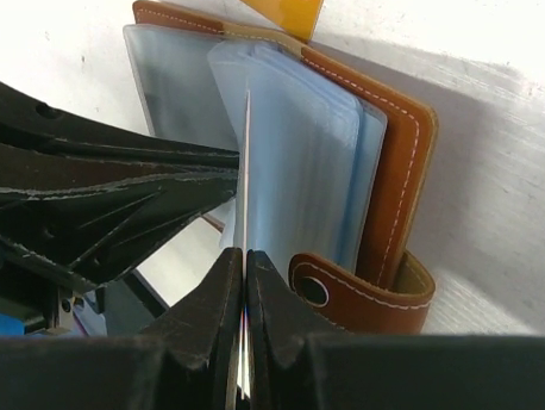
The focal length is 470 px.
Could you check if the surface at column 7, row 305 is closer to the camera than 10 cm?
nope

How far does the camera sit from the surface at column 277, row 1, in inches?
about 6.3 in

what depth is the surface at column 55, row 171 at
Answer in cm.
about 15.3 cm

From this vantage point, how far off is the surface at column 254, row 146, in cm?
about 16.4 cm

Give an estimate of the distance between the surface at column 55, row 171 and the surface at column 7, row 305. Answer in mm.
about 57 mm

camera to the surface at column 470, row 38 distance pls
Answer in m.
about 0.119 m

